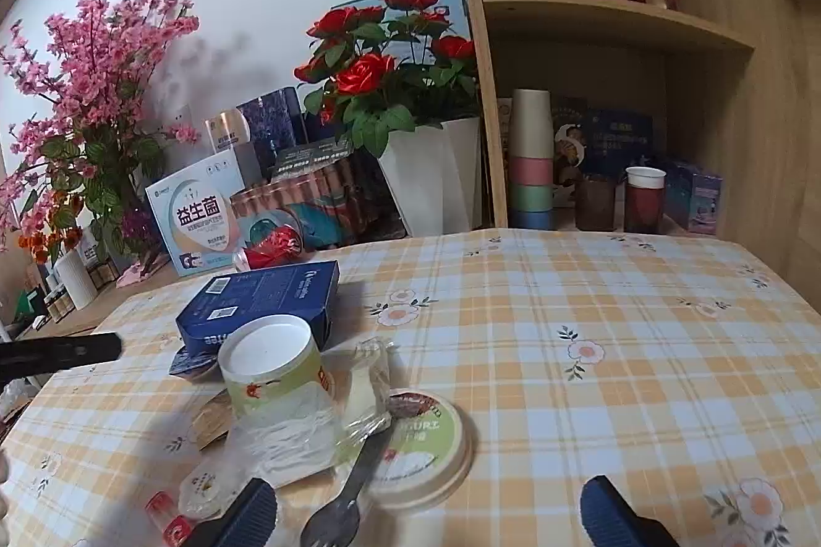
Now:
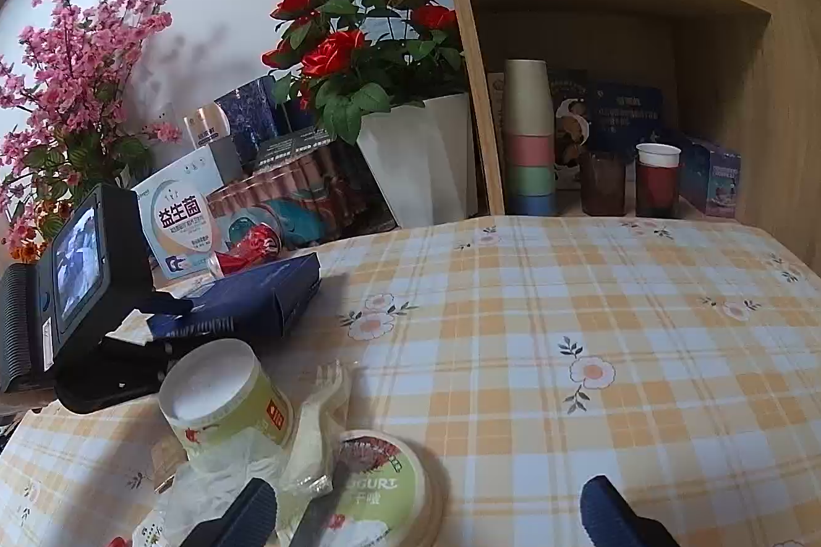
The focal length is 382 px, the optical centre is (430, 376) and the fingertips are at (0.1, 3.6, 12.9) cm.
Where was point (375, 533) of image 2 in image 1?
[424, 461]
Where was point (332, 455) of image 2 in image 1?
[385, 401]
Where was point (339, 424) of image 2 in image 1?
[385, 383]
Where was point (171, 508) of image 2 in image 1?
[227, 457]
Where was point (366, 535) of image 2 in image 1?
[416, 463]
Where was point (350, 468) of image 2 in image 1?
[397, 415]
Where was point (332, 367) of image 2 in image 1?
[370, 344]
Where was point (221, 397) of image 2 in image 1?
[282, 358]
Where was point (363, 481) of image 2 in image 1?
[410, 424]
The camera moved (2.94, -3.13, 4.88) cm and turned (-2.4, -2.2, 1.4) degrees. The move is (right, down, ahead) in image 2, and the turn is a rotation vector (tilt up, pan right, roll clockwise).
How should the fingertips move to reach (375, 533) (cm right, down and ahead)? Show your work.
Same point in image 1: (424, 461)
Lens distortion: too large to triangulate
Depth by eye ≈ 15.7 cm
Right of the camera ≈ -2.4 cm
Down from the camera ≈ 6.9 cm
From the fingertips = (right, down, depth) - fingertips = (-2.4, 6.9, 15.7) - (0.1, 3.6, 12.9) = (-2.5, 3.3, 2.8) cm
Would the fingertips close on that exact spot? no
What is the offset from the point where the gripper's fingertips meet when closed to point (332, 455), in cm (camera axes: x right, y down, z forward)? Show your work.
Same point in image 1: (385, 401)
Lens distortion: small
Corrected for the turn = (385, 401) rotated by (2.4, 2.2, -1.4) degrees = (400, 386)
Disparity in y = 386 - 455 = -69 px
Pixels from centre = 386 - 376 = 10 px
Depth = (focal length × move down - pixels from centre × move ahead) / disparity = (382 × (-3.13) - 10 × 4.88) / (-69) = (-1195.66 - 48.8) / (-69) = -1244.46 / (-69) = 18.0 cm
Right of the camera ≈ -4.8 cm
Down from the camera ≈ 3.9 cm
From the fingertips = (right, down, depth) - fingertips = (-4.8, 3.9, 18.0) - (0.1, 3.6, 12.9) = (-4.9, 0.3, 5.1) cm
Would the fingertips close on that exact spot? no
